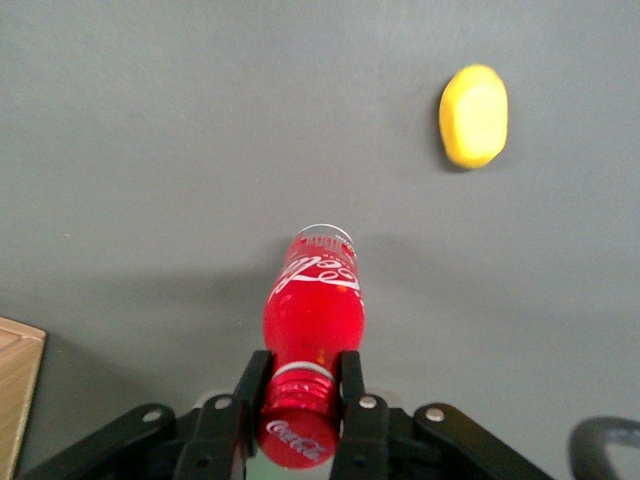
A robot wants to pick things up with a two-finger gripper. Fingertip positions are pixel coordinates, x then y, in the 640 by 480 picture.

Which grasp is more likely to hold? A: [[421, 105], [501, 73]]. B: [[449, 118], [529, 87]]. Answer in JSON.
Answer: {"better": "A", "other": "finger_hits_object"}

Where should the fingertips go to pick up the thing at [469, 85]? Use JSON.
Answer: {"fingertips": [[424, 152], [514, 104]]}

